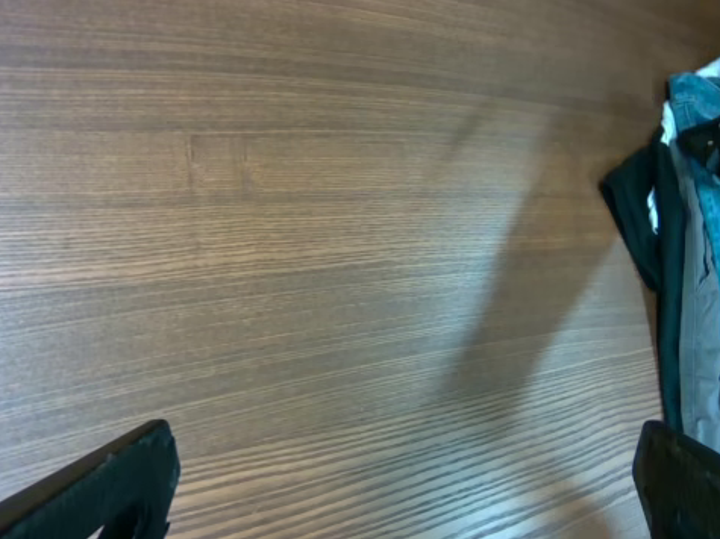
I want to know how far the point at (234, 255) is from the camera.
Approximately 14.0 in
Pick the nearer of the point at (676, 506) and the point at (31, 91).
The point at (676, 506)
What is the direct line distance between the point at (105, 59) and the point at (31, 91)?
Approximately 1.9 in
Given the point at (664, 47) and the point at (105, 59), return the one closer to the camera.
The point at (105, 59)
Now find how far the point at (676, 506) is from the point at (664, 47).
Approximately 26.6 in
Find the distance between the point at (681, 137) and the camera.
Approximately 20.3 in
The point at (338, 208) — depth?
Approximately 15.4 in
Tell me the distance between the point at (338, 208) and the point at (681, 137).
Approximately 16.1 in
